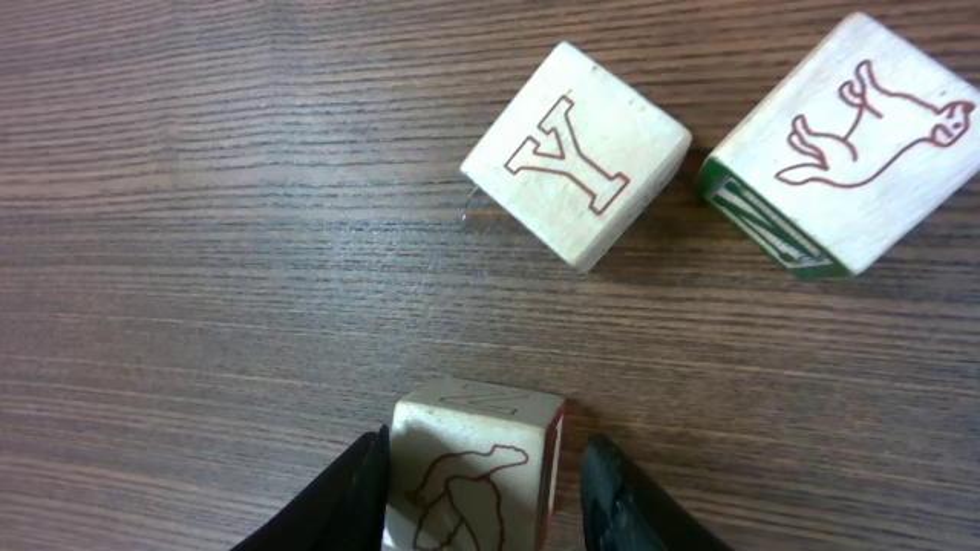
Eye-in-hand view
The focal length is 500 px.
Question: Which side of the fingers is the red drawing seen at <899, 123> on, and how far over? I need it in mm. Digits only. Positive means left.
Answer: -63

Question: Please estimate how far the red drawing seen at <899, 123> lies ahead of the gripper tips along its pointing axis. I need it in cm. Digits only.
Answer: 0.6

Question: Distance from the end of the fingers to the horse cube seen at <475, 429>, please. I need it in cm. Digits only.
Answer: 0.9

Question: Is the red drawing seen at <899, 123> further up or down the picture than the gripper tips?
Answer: up

